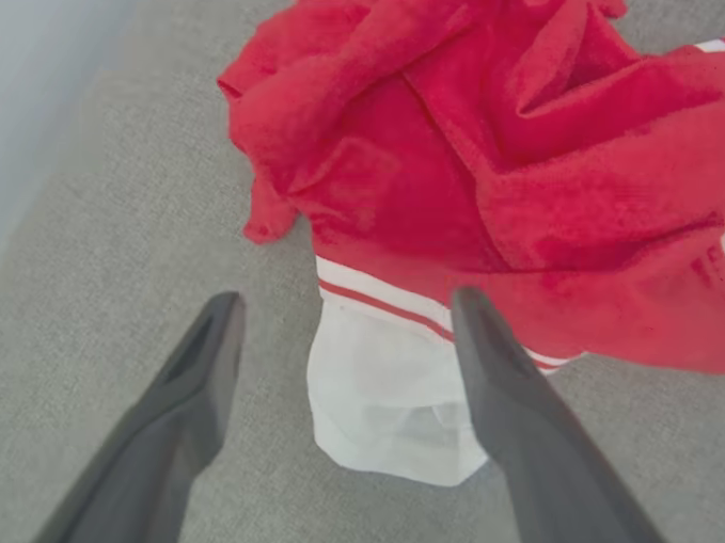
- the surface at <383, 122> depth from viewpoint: 21.5 cm.
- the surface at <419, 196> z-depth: 21.8 cm.
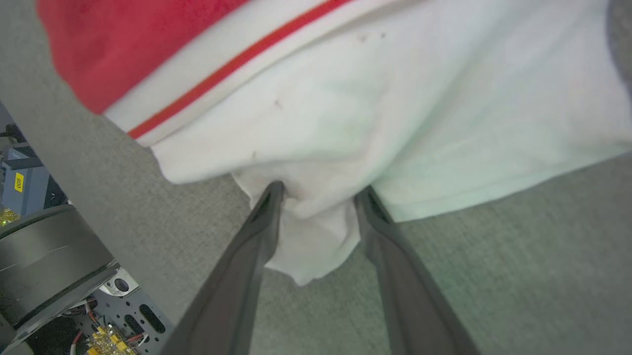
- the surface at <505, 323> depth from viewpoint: 8.3 cm.
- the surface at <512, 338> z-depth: 8.5 cm.
